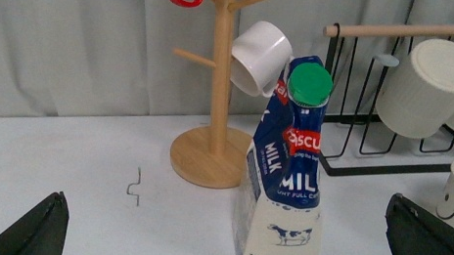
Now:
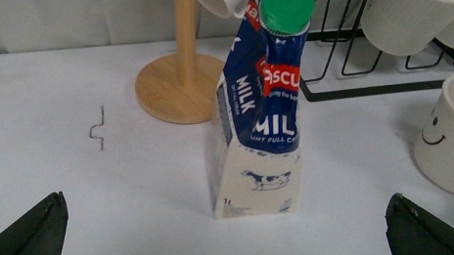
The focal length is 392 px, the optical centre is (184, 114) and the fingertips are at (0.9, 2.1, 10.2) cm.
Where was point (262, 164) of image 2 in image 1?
[287, 218]
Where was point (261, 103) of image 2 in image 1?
[287, 163]
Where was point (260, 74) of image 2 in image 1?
[286, 141]
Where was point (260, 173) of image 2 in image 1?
[284, 227]
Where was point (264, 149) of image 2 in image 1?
[289, 204]
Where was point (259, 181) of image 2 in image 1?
[283, 235]
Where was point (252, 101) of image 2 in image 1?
[279, 163]
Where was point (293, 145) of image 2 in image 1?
[314, 201]
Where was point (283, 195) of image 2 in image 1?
[304, 254]
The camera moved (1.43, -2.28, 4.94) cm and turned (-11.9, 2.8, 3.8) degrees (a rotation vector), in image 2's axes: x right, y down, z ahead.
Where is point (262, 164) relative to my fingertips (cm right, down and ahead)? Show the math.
Match in image 1: (287, 218)
Lens distortion: small
Corrected for the turn = (287, 218) rotated by (11.9, -2.8, -3.8) degrees = (268, 128)
Disparity in y = 128 - 164 = -36 px
Pixels from centre = 128 - 114 = 14 px
Depth = (focal length · move down - pixels from centre · move ahead) / disparity = (392 · (-2.28) - 14 · 4.94) / (-36) = (-893.76 - 69.16) / (-36) = -962.92 / (-36) = 26.7 cm
Right of the camera = (x - centre x) · depth / focal length = (262 - 184) · 26.7 / 392 = 5.3 cm
Down from the camera = (y - centre y) · depth / focal length = (164 - 114) · 26.7 / 392 = 3.4 cm
Offset = (right, down, depth) - fingertips = (5.3, 3.4, 26.7) - (0.9, 2.1, 10.2) = (4.4, 1.3, 16.5) cm
Between the fingers? no
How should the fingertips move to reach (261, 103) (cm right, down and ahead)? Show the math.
Match in image 1: (287, 163)
Lens distortion: small
Corrected for the turn = (287, 163) rotated by (11.9, -2.8, -3.8) degrees = (267, 75)
Disparity in y = 75 - 103 = -28 px
Pixels from centre = 75 - 114 = -39 px
Depth = (focal length · move down - pixels from centre · move ahead) / disparity = (392 · (-2.28) - (-39) · 4.94) / (-28) = (-893.76 - (-192.66)) / (-28) = -701.1 / (-28) = 25.0 cm
Right of the camera = (x - centre x) · depth / focal length = (261 - 184) · 25.0 / 392 = 4.9 cm
Down from the camera = (y - centre y) · depth / focal length = (103 - 114) · 25.0 / 392 = -0.7 cm
Offset = (right, down, depth) - fingertips = (4.9, -0.7, 25.0) - (0.9, 2.1, 10.2) = (4.0, -2.8, 14.8) cm
Between the fingers? no
